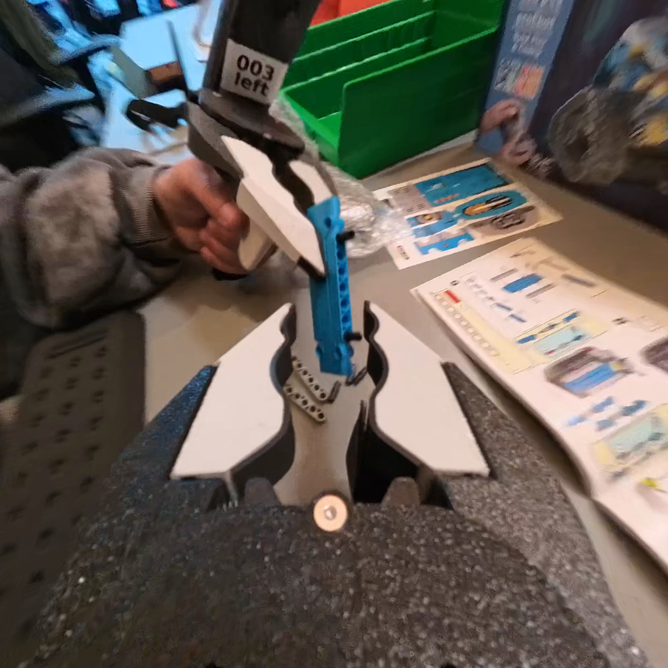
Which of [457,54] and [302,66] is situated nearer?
[457,54]

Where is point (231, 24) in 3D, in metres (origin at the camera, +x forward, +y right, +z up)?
(0.160, -0.058, 0.176)

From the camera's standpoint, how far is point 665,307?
0.215 metres

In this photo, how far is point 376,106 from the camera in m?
0.292

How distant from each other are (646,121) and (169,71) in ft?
3.303

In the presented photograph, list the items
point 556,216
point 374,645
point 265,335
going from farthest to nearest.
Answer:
1. point 556,216
2. point 265,335
3. point 374,645

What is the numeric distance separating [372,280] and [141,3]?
3.258 meters

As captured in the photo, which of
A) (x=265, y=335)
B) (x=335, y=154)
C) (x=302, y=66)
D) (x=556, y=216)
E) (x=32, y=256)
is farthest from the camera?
(x=302, y=66)

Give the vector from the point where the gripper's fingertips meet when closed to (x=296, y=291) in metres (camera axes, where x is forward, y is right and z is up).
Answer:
(0.122, -0.036, 0.026)

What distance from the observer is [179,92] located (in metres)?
0.625

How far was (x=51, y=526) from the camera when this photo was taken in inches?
6.81

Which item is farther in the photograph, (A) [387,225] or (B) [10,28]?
(B) [10,28]

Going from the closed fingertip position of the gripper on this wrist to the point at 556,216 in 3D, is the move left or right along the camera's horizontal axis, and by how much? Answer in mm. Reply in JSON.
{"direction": "right", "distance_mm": 223}

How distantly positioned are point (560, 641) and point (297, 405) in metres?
0.185

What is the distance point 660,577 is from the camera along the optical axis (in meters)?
0.140

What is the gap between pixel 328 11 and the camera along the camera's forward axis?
40.5 centimetres

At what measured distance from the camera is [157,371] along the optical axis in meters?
0.246

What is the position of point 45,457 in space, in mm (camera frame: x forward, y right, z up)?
(197, -203, -87)

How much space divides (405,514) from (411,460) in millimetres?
15

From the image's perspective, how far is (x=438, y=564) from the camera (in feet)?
0.148

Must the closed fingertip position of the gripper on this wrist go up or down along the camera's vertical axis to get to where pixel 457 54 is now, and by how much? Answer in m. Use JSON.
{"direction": "up", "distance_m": 0.274}

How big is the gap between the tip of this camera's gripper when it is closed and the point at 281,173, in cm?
10.0

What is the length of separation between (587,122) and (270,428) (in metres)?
0.371

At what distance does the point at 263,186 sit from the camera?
0.474 feet

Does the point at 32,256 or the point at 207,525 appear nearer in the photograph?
the point at 207,525

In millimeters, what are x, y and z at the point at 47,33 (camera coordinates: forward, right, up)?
(1936, -1977, 2073)

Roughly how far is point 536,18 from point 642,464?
357 millimetres
